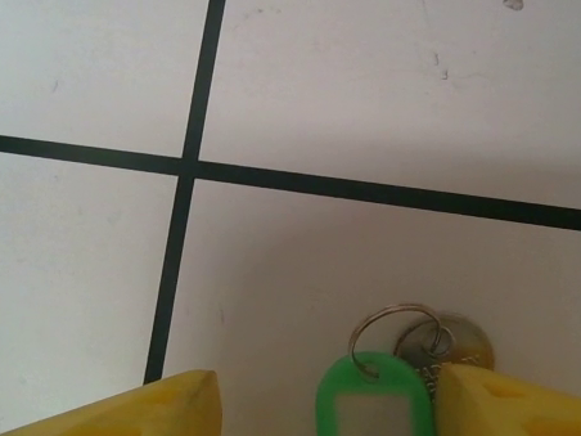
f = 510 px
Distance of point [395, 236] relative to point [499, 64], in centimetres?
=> 4 cm
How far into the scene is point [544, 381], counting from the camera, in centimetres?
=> 9 cm
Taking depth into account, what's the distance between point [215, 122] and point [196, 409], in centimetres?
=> 6 cm
